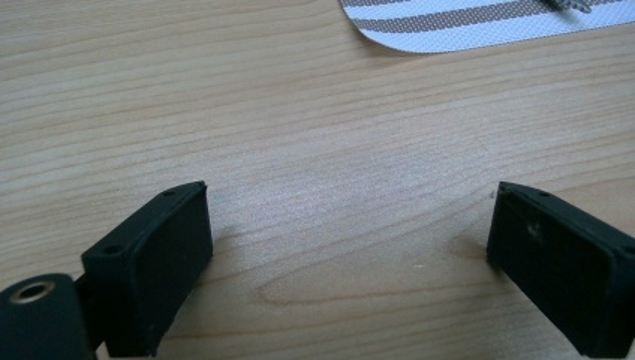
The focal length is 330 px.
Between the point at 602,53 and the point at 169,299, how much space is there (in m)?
0.19

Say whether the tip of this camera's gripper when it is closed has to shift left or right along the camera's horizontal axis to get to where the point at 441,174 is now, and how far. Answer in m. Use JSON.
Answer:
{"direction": "right", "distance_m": 0.033}

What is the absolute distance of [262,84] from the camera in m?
0.13

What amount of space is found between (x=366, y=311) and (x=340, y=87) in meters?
0.08

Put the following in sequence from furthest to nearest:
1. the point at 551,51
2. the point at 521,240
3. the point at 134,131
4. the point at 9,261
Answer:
1. the point at 551,51
2. the point at 134,131
3. the point at 9,261
4. the point at 521,240

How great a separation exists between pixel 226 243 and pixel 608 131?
0.14 m

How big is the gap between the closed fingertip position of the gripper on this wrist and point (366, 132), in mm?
27

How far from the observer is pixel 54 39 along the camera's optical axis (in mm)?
142

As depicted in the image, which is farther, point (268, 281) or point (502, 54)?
point (502, 54)

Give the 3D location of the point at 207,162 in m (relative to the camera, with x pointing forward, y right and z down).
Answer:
(0.114, -0.039, -0.006)

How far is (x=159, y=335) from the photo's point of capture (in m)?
0.07

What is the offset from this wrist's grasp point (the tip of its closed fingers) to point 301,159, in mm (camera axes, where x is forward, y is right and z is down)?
(1, -15, -15)

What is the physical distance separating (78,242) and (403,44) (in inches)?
5.57

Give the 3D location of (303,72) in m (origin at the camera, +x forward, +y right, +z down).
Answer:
(0.133, -0.006, -0.044)

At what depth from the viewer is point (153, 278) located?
63mm

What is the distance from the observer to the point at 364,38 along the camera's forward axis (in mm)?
143

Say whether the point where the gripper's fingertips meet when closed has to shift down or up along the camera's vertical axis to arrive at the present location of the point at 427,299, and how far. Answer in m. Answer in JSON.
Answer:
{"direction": "down", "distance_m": 0.027}

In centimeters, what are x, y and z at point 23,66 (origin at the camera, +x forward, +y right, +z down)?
(13.4, -12.3, -4.7)

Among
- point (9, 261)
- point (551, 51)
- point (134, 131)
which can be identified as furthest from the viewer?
point (551, 51)

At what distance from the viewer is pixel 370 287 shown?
9.5 cm

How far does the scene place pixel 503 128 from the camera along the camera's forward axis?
122 mm

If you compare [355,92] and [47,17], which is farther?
[47,17]

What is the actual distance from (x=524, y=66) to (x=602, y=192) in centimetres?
5.9

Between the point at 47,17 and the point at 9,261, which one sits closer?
the point at 9,261

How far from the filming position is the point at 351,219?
0.10 m

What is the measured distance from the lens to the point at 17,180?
111 millimetres

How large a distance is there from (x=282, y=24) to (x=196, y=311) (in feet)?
0.40
